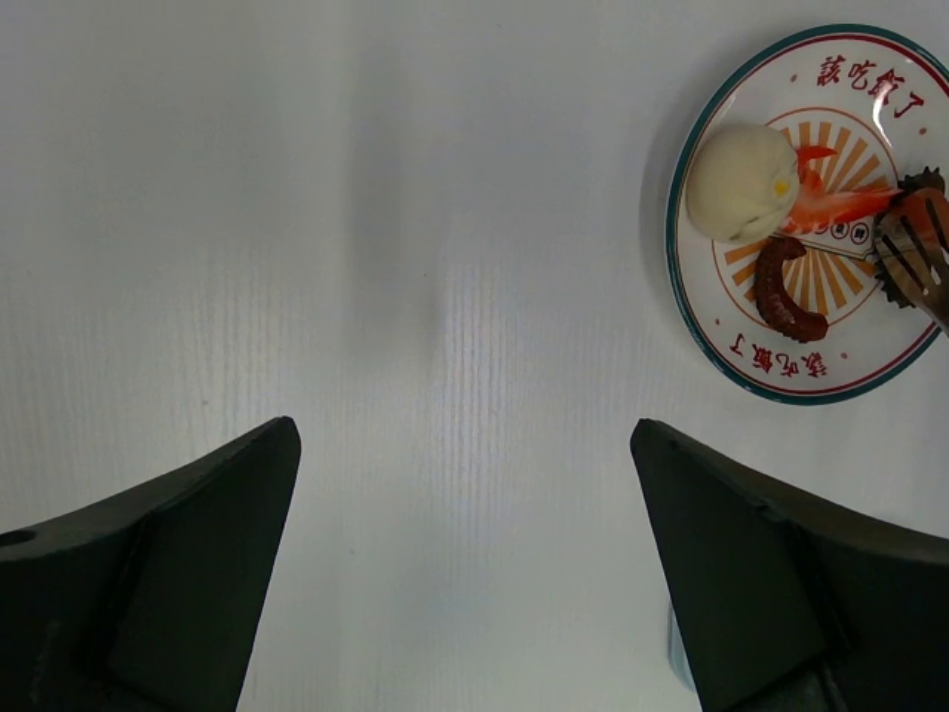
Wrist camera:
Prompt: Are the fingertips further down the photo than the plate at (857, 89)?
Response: yes

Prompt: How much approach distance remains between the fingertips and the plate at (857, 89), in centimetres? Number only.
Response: 23.1

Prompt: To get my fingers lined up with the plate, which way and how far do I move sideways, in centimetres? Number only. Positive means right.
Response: 20.6

